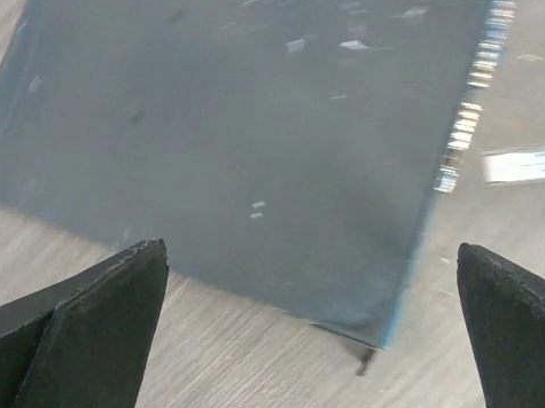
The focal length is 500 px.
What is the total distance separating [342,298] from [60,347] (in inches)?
8.22

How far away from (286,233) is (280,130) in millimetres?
61

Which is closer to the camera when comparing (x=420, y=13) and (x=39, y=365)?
(x=39, y=365)

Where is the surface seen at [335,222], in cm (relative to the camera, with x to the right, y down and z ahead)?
(3.7, 1.1, 28.7)

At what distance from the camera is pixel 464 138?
1.044ft

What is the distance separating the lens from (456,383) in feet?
1.02

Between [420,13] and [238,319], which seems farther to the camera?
[238,319]

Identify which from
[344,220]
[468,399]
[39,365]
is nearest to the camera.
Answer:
[39,365]

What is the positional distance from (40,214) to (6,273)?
7.9 centimetres

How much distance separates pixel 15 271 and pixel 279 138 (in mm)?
215

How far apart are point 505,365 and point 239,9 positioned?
26.3 cm

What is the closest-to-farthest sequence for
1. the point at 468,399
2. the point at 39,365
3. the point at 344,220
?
the point at 39,365 < the point at 344,220 < the point at 468,399

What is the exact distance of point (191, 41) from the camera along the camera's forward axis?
309 millimetres

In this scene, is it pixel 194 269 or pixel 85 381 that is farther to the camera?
pixel 194 269

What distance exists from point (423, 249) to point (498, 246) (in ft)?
0.16

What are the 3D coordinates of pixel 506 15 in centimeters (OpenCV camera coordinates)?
(15.9, -12.8, 31.9)

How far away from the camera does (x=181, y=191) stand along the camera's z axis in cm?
30.3

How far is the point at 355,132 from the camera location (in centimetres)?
28.9

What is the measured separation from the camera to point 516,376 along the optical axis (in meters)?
0.10

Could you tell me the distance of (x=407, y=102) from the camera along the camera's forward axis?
28.5 centimetres

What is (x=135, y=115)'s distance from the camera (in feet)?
1.02

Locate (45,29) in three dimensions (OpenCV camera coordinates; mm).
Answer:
(-144, -112, 326)

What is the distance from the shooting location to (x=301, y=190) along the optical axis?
292 millimetres
